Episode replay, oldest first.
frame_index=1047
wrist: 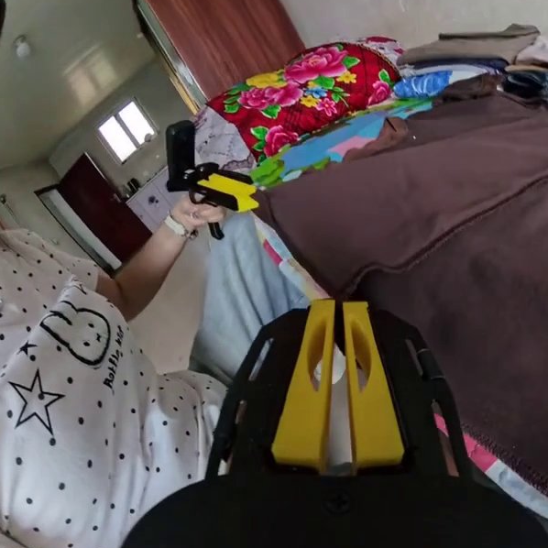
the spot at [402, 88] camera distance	869 millimetres
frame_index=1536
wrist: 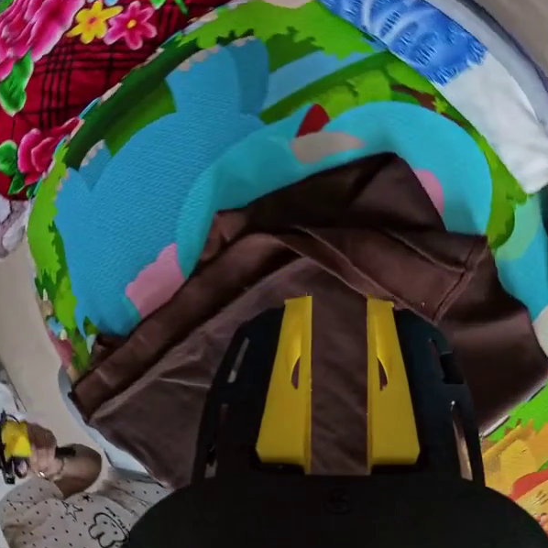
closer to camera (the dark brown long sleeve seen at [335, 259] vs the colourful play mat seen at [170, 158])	the dark brown long sleeve
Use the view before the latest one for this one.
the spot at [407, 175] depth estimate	348 millimetres
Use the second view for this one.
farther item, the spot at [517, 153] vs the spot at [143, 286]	the spot at [143, 286]
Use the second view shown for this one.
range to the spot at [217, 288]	357 millimetres
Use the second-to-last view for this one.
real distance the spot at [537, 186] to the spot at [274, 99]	1169 millimetres
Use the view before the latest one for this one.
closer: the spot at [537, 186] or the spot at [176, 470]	the spot at [537, 186]
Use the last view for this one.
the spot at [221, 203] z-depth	363 millimetres
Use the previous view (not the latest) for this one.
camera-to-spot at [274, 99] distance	1079 millimetres
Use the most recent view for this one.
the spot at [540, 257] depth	252 millimetres
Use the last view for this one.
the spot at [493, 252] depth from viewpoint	275 millimetres
